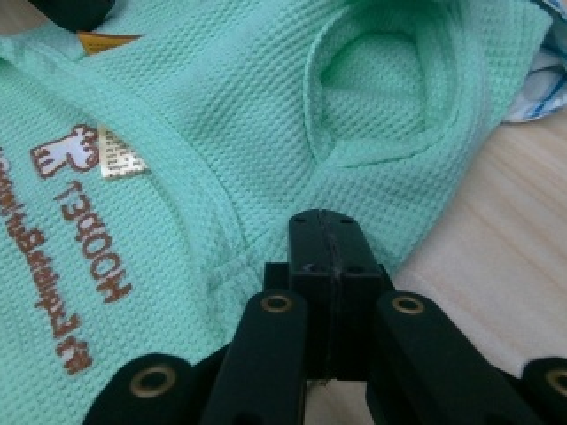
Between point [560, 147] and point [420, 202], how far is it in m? 0.064
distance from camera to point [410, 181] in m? 0.098
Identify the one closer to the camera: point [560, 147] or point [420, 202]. point [420, 202]
